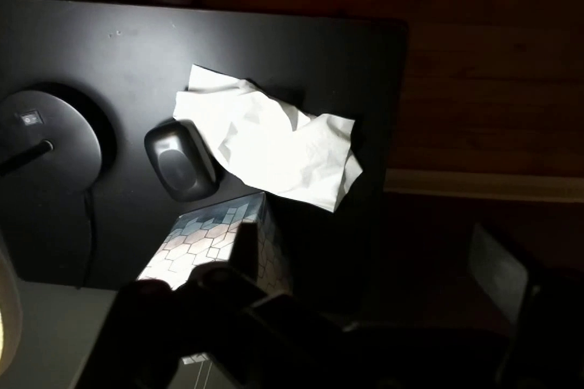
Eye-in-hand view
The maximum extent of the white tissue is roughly 20.6 cm.
